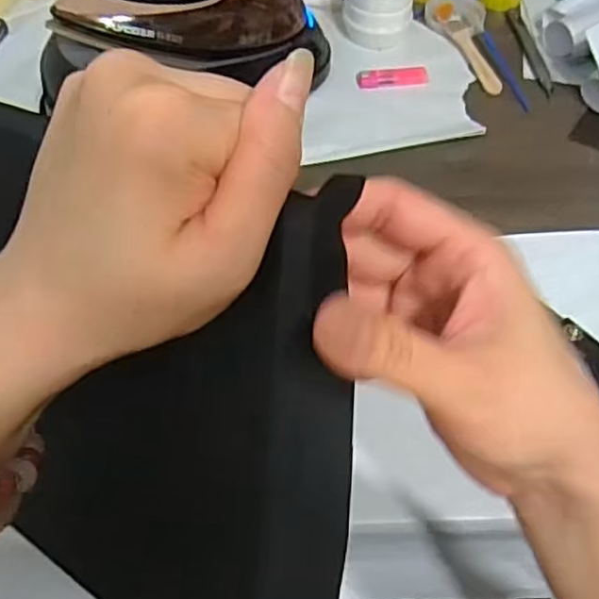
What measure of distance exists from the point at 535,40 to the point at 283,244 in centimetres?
70.6

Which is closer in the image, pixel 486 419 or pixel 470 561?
pixel 486 419

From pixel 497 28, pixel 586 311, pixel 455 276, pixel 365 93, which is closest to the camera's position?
pixel 455 276

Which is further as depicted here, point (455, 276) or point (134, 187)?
point (455, 276)

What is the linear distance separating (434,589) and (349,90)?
0.507 metres

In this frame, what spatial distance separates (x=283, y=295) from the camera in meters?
0.206

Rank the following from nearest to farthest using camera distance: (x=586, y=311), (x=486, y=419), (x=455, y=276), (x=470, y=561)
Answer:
(x=486, y=419)
(x=455, y=276)
(x=470, y=561)
(x=586, y=311)

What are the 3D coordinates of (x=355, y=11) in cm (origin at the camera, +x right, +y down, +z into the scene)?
(6.3, -32.0, 75.8)

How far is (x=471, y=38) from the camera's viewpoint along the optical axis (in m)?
0.779

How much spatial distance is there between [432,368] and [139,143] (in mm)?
105

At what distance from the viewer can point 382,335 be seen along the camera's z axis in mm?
196

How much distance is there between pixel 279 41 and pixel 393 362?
1.877 ft

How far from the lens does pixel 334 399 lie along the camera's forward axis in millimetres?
234

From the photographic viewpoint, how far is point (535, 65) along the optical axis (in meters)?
0.761

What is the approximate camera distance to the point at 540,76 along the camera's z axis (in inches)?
29.60

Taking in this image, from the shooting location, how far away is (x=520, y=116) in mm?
713

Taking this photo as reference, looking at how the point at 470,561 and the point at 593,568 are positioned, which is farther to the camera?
the point at 470,561

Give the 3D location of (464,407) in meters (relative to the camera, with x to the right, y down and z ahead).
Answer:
(0.052, 0.034, 0.209)

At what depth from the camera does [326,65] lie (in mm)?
750

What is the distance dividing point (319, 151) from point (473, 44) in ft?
0.829

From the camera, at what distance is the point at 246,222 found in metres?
0.187

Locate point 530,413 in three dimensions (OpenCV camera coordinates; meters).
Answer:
(0.076, 0.037, 0.216)

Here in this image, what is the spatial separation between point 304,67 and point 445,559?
1.368 ft
